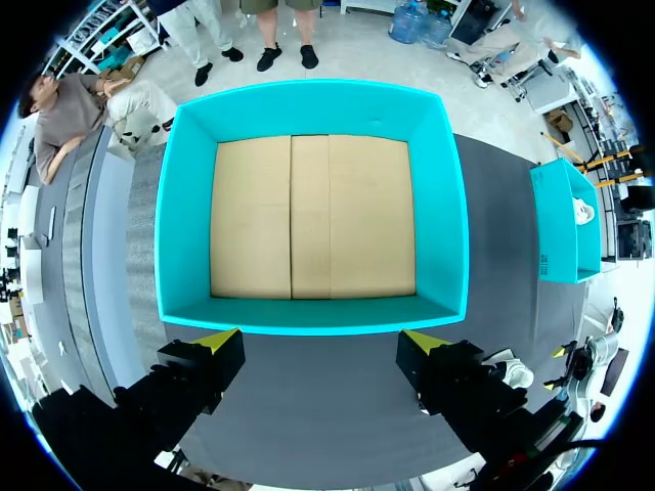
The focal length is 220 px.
The range from the camera to the dark table at <308, 410> is 34 cm.
The range from the camera to the surface at <435, 322> is 21 cm.
The range from the camera to the teal shoebox at <308, 107> is 26 cm.
